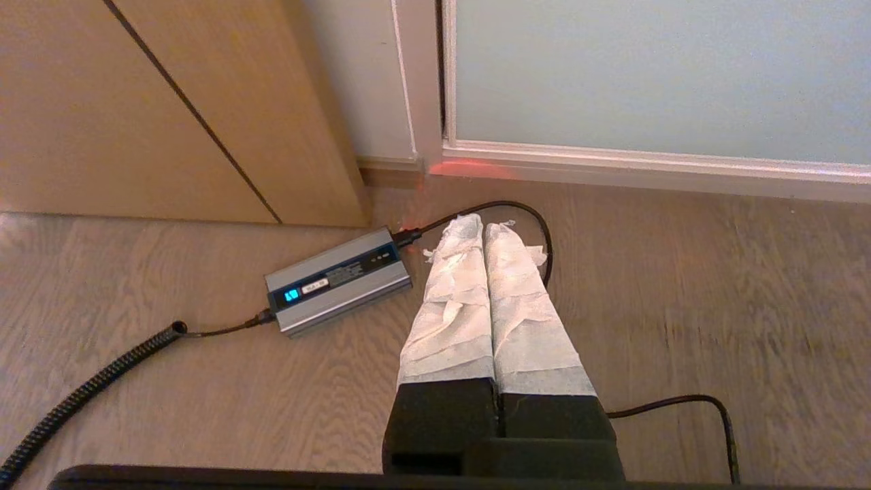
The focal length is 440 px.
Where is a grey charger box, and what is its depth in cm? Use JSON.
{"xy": [349, 276], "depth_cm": 74.2}
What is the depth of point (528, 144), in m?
0.81
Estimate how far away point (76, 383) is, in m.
0.74
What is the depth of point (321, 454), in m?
0.68
